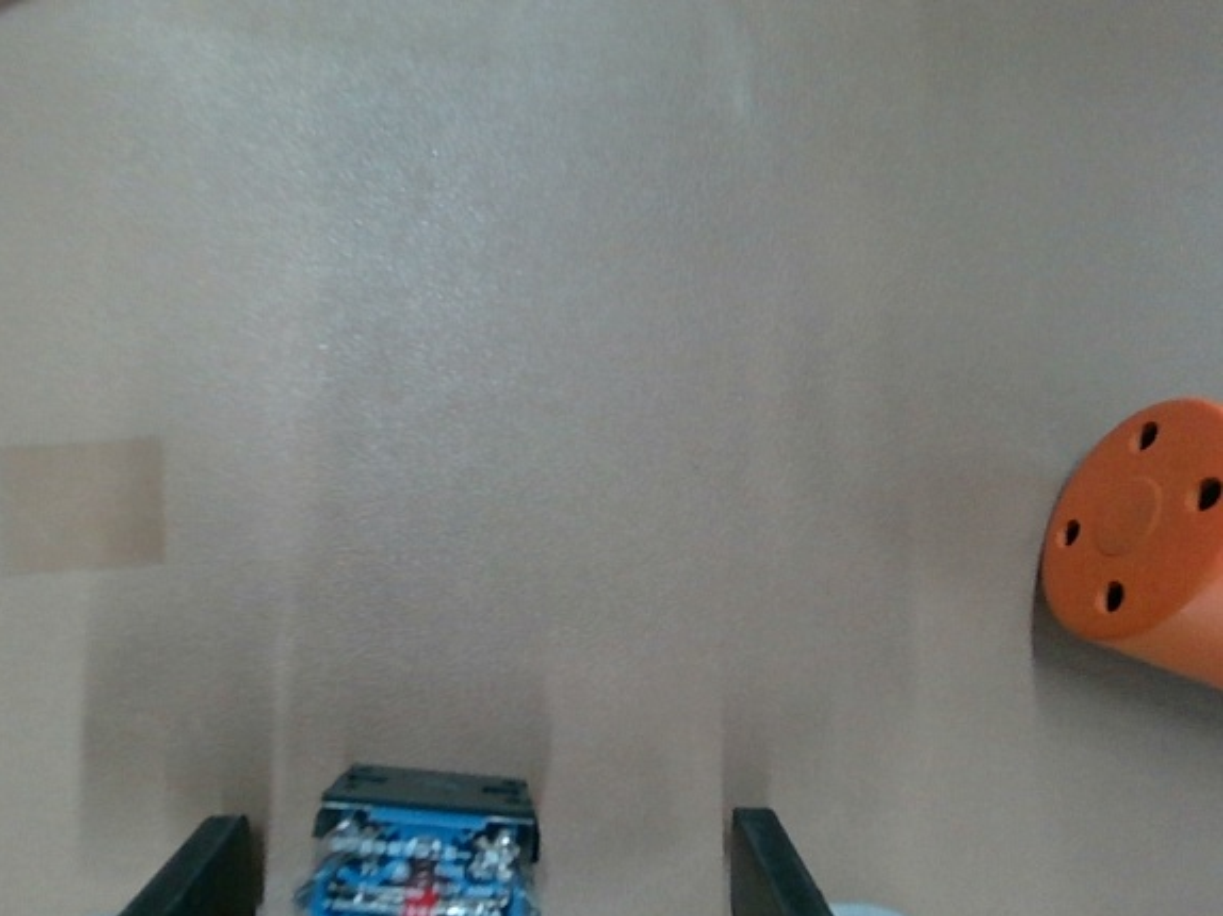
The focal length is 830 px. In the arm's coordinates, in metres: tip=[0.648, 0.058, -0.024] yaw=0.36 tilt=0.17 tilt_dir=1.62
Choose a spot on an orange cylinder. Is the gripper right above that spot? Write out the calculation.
Orange cylinder: at (1134, 527)
Where the gripper would land: (496, 832)
Error right in the picture ~ 0.112 m
Error up in the picture ~ 0.057 m
Picture right, in the arm's axes = (cos(yaw), sin(yaw)) = (cos(0.36), sin(0.36)) = (0.936, 0.352)
Picture up, in the arm's axes = (-sin(yaw), cos(yaw)) = (-0.352, 0.936)
Move = error right * picture right + error up * picture up = 0.112 * (0.936, 0.352) + 0.057 * (-0.352, 0.936) = (0.085, 0.093) m
New position = tip + move = (0.648, 0.058) + (0.085, 0.093) = (0.733, 0.151) m
Distance to move = sqrt(0.085**2 + 0.093**2) = 0.126 m
Lined up (within 0.02 m)? 0.126 >= 0.02, so no
